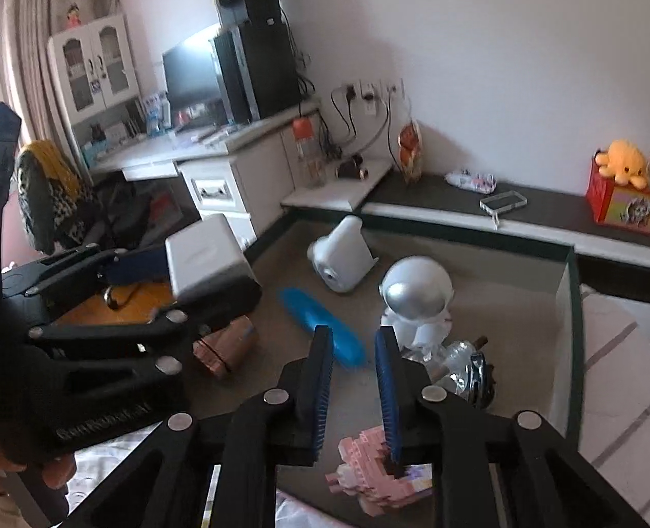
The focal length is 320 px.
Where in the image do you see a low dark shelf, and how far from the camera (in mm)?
[537, 208], 832 mm

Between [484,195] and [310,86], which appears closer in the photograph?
[484,195]

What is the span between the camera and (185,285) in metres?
0.13

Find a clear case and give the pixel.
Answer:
(504,203)

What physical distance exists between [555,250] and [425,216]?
28.79 inches

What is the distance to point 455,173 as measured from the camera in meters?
1.08

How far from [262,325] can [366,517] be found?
0.565 ft

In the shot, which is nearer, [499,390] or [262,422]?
[262,422]

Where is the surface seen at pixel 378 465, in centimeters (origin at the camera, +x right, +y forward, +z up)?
(2.4, 13.2, -10.0)

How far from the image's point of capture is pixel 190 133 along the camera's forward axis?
123.1 cm

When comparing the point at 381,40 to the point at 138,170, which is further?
the point at 138,170

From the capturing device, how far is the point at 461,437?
0.194ft

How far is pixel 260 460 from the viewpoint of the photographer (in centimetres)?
5.7

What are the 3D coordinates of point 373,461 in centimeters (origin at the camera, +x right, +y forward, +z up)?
(2.2, 13.4, -9.8)

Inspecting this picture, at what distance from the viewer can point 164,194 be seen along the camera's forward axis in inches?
82.64

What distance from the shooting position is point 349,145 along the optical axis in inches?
48.31

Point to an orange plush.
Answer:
(624, 161)

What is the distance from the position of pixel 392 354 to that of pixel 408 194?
101.4 centimetres

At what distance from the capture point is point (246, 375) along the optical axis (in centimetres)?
22.2

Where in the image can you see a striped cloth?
(630, 398)

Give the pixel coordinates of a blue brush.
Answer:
(337, 331)

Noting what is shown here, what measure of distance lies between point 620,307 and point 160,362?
0.33 metres

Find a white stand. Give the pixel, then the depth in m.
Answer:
[343,255], 0.267 m
